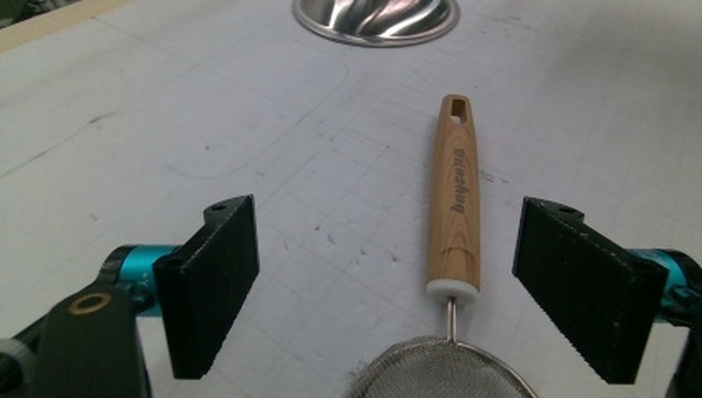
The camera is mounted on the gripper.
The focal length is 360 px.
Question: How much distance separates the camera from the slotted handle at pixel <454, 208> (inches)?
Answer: 6.2 in

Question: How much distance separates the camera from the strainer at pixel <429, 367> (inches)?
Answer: 5.0 in

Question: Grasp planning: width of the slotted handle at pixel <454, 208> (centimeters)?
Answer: 2.1 cm

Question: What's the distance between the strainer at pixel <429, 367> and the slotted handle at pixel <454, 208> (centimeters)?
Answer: 6.6 cm

